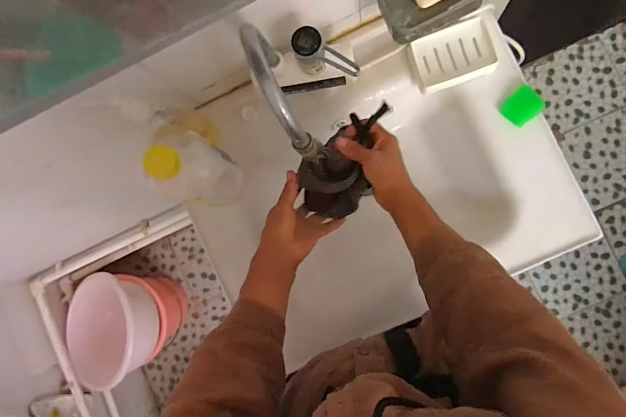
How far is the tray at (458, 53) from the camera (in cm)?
61.0
